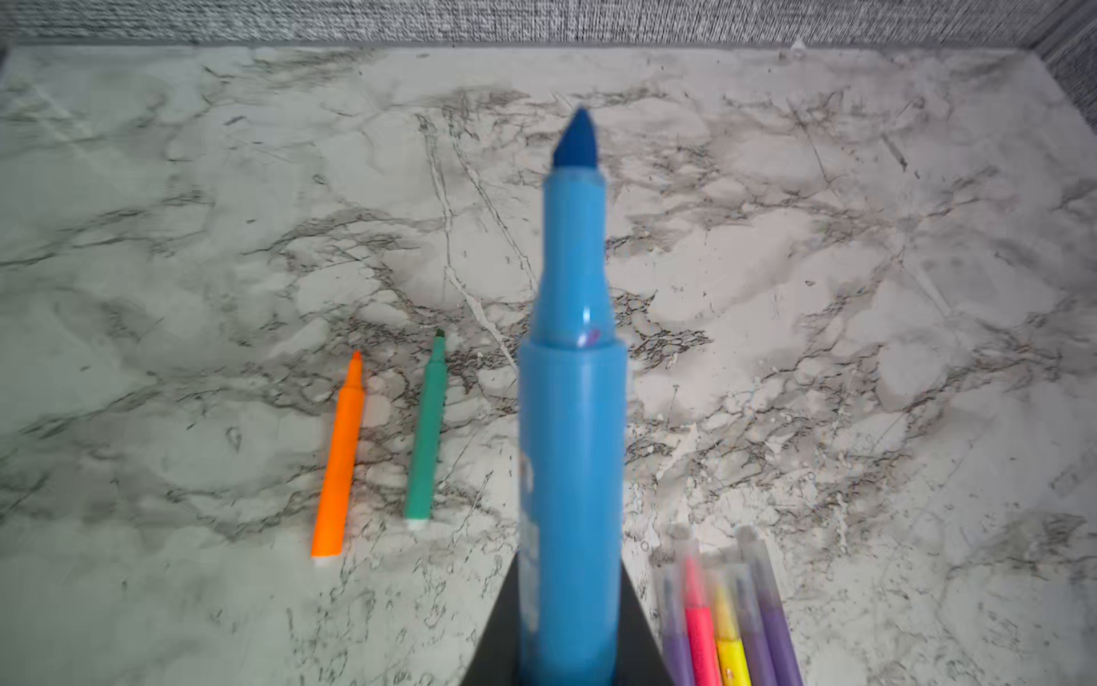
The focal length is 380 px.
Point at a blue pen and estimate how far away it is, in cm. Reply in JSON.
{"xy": [554, 610], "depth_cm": 5.5}
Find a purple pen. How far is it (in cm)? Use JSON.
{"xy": [752, 546], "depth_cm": 25.0}
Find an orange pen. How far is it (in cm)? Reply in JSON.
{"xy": [352, 396], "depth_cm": 24.8}
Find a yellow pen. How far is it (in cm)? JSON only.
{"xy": [729, 641], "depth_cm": 22.7}
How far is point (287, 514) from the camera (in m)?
0.233
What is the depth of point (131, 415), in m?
0.241
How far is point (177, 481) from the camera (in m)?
0.232
